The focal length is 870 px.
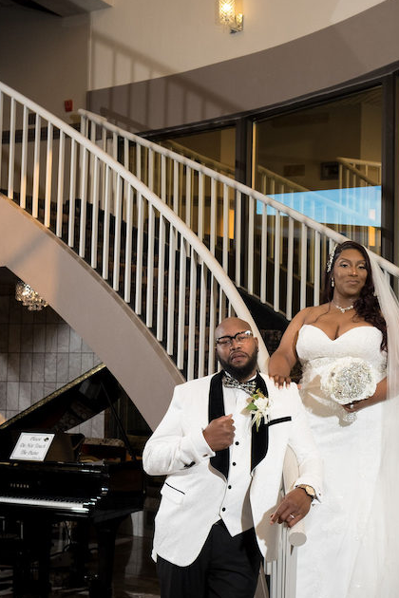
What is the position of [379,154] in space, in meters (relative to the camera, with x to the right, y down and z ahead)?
(1.53, -1.23, 7.25)

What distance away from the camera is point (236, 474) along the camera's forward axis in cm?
316

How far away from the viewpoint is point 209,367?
567 centimetres

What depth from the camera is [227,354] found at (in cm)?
324

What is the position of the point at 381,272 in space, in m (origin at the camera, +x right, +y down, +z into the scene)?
(0.93, -0.13, 4.34)

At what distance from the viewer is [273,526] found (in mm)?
3293

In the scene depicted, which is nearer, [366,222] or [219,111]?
[366,222]

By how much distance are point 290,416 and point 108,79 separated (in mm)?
7182

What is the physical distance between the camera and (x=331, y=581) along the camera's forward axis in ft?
12.3

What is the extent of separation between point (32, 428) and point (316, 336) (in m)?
3.53

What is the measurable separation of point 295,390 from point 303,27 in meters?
5.35

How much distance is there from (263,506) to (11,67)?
849 centimetres

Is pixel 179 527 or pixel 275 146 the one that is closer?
pixel 179 527

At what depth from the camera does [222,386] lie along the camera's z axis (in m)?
3.28

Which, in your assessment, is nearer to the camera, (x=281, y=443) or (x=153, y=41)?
(x=281, y=443)

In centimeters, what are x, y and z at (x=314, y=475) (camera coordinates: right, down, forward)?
(42, 64, 309)

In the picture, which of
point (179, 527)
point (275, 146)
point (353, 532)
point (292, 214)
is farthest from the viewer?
point (275, 146)

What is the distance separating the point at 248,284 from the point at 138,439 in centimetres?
237

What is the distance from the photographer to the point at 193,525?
10.4 ft

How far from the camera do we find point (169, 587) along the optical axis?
319cm

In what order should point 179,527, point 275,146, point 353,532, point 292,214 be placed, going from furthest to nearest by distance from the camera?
point 275,146
point 292,214
point 353,532
point 179,527

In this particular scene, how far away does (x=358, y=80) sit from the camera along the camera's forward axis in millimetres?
7314

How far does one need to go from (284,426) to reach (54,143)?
291 inches
